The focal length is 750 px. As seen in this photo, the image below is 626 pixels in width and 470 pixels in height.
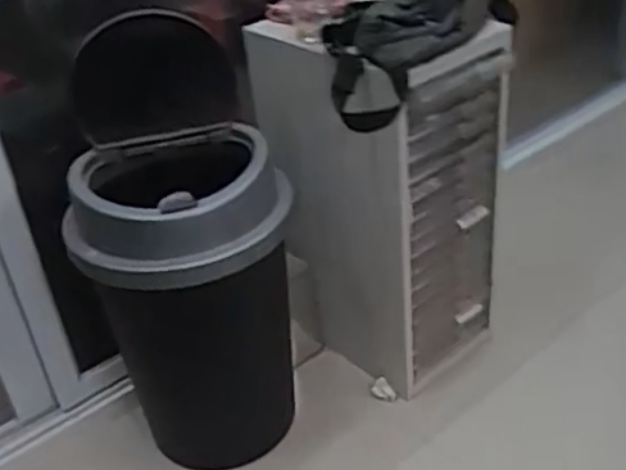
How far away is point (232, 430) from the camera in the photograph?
4.294 feet

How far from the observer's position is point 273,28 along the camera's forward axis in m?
1.332

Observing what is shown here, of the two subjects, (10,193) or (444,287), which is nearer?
(10,193)

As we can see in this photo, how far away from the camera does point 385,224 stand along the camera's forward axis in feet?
4.379

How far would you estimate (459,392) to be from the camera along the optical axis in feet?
5.003

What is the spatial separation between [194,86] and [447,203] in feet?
1.657

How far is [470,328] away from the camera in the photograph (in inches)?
61.33

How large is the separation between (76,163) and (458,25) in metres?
0.649

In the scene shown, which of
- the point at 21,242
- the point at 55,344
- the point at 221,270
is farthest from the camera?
the point at 55,344

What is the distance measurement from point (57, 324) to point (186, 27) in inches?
23.13

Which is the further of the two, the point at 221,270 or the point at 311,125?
the point at 311,125

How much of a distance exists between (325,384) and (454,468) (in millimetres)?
313

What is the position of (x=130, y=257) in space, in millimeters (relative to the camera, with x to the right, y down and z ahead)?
(-270, 33, 1108)

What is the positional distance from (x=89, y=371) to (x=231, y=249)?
20.95 inches

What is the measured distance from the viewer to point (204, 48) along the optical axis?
1.176 metres

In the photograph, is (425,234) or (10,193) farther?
(425,234)

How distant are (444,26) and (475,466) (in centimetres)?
84.5

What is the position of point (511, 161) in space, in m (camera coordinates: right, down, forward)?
(0.654, -0.243, 2.476)

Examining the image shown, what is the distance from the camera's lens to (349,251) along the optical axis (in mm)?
1460

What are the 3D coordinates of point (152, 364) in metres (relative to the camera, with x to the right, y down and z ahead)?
(-0.266, 0.213, 1.231)

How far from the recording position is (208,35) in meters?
1.151

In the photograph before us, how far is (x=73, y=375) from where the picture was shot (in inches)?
56.51

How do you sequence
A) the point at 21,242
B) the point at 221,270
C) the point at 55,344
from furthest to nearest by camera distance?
the point at 55,344, the point at 21,242, the point at 221,270
